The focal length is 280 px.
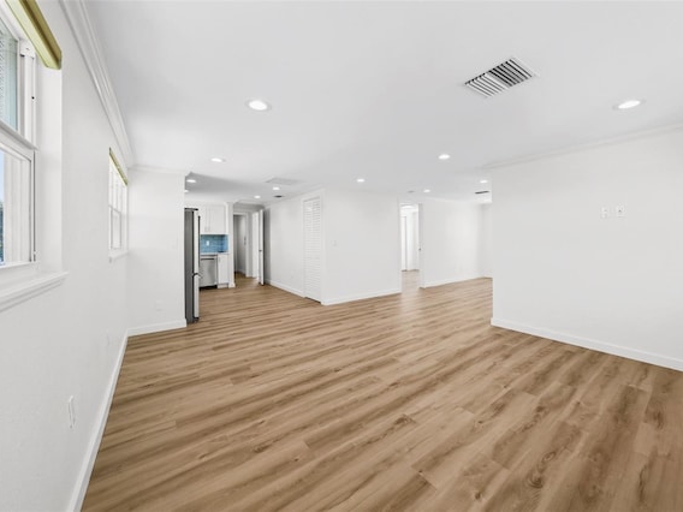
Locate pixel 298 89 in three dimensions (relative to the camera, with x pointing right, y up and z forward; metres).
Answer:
(-0.31, 1.24, 2.12)

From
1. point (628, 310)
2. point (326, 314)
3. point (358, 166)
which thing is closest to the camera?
point (628, 310)

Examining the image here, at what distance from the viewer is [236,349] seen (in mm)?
3515

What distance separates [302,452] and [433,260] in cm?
651

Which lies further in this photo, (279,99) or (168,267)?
(168,267)

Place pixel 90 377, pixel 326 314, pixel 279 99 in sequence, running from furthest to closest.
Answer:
pixel 326 314 > pixel 279 99 > pixel 90 377

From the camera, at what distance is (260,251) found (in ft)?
28.0

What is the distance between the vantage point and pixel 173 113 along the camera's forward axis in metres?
2.59

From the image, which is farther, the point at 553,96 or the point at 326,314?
the point at 326,314

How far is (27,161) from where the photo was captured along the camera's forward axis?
3.82ft

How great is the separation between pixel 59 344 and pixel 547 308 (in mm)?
4607

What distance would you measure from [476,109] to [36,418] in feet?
10.5

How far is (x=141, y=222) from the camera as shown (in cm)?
416

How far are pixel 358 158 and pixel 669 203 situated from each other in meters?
3.40

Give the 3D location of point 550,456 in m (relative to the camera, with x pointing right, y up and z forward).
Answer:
(1.28, -1.22, 1.63)

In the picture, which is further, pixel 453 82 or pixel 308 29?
pixel 453 82

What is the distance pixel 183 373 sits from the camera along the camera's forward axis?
291 cm

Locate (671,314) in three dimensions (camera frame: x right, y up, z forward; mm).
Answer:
(3390, -598, 2664)

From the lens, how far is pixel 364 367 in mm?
2872

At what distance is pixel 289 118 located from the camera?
2.62 m

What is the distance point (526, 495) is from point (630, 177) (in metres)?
3.41

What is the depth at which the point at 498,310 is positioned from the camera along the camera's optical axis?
4.12m

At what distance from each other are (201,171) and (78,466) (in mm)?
3956
